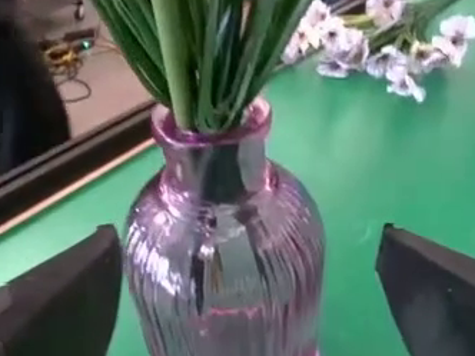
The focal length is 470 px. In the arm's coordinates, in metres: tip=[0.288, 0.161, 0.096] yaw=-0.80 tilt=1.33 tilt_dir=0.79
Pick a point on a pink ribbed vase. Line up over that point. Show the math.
Pink ribbed vase: pixel (223, 290)
Where the gripper would land: (256, 290)
Offset right in the image ≈ -0.008 m
Offset up in the image ≈ -0.001 m
Image right, in the arm's axes = (cos(yaw), sin(yaw)) = (cos(-0.80), sin(-0.80)) = (0.697, -0.717)
Image up, in the arm's axes = (-sin(yaw), cos(yaw)) = (0.717, 0.697)
Move = offset right · image right + offset up · image up = -0.008 · (0.697, -0.717) + (-0.001) · (0.717, 0.697) = (-0.006, 0.005) m
New position = tip + move = (0.288, 0.161) + (-0.006, 0.005) = (0.282, 0.166) m
Distance to move = √((-0.006)² + 0.005²) = 0.008 m
Lined up before moving (within 0.02 m)? 0.008 < 0.02, so yes
